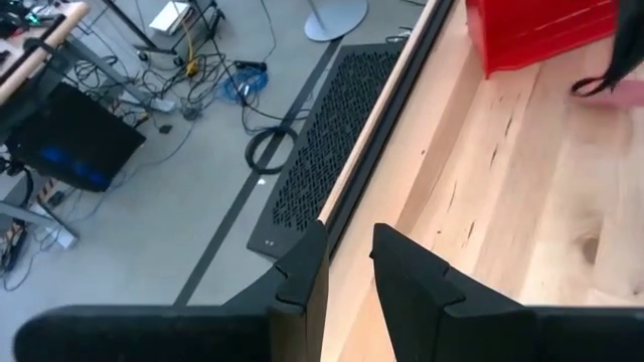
Can you estimate how far point (33,40) is from point (161,128), in meters? Number only.
0.75
Can you estimate how far point (182,165) is from point (519,78), in meters? Number only.
1.82
Can you estimate how far point (18,57) is from point (353,36), in meters? Number only.
1.66
Do you think point (261,284) or point (353,36) is closer to the camera?
point (261,284)
closest to cam between point (519,78) and point (182,165)?
point (519,78)
Determine the additional camera distance of point (161,128) over point (18,57). Answer in meters. Number only.
0.61
If I'm looking through this camera, how far away is point (33,40), in meters? Number only.
1.56
